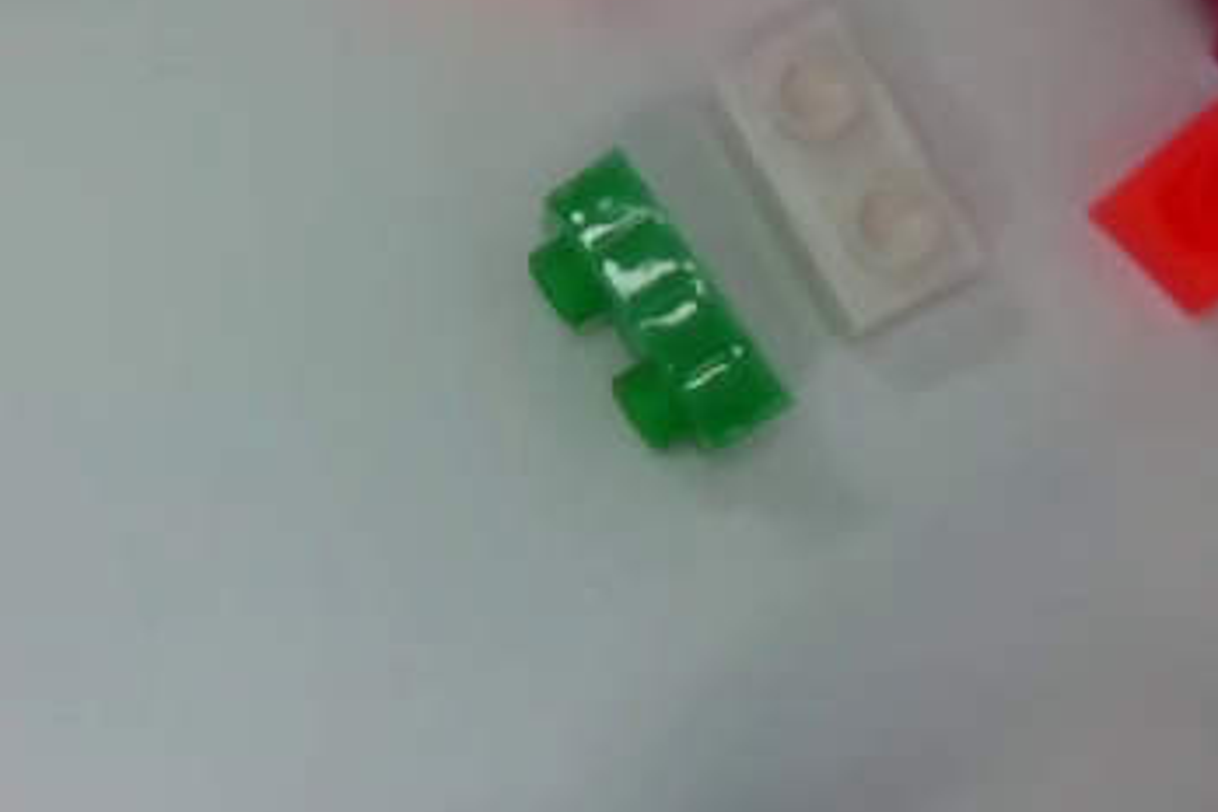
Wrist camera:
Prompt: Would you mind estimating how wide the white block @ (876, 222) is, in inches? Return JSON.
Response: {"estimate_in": 0.6}

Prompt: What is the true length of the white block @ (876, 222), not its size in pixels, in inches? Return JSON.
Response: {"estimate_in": 1.3}

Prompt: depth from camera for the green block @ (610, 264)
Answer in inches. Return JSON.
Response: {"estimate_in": 8.5}

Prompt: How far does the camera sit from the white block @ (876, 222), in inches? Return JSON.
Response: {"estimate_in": 8.7}

